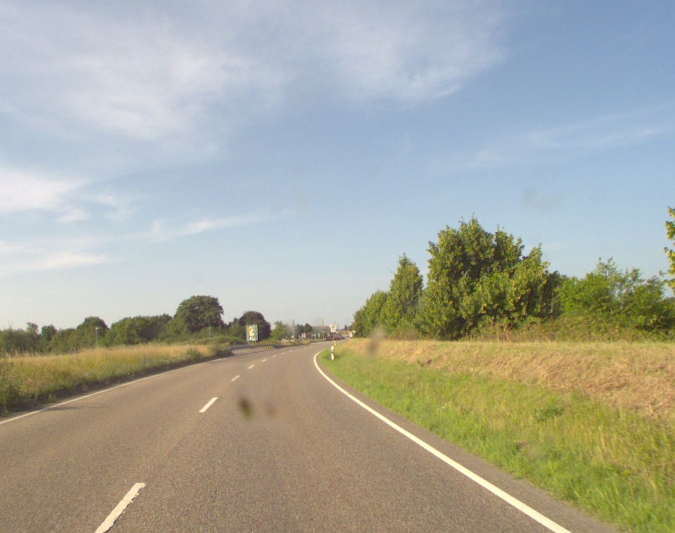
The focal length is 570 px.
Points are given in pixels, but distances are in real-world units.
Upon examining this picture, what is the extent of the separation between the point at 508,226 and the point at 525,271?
6.46ft

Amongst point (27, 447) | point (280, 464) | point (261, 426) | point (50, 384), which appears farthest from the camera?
point (50, 384)

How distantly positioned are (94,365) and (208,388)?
6767mm

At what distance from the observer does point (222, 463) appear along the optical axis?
259 inches

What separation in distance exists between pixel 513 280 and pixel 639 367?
48.0 ft

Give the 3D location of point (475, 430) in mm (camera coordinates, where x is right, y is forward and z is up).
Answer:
(1926, 8341, -2375)

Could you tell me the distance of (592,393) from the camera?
28.2 ft

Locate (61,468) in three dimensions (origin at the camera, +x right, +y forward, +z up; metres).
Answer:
(-3.24, 6.05, -2.33)

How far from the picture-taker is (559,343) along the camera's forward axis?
1308 centimetres

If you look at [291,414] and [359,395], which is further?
[359,395]

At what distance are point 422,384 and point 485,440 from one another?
697 centimetres

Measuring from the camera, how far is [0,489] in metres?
5.12

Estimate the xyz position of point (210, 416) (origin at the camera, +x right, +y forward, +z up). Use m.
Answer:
(-2.53, 10.67, -2.90)

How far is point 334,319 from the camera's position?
6270cm

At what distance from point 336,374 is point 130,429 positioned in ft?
45.9

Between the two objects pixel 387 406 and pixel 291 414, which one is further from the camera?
pixel 387 406

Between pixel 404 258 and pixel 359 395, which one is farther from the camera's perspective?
pixel 404 258

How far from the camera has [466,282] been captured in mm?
24862

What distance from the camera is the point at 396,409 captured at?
11.8m

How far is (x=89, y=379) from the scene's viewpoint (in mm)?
16897

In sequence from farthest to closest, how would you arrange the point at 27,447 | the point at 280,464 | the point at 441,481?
the point at 27,447 > the point at 280,464 > the point at 441,481

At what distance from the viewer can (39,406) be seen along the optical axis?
12039 millimetres

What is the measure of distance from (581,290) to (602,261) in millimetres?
4107
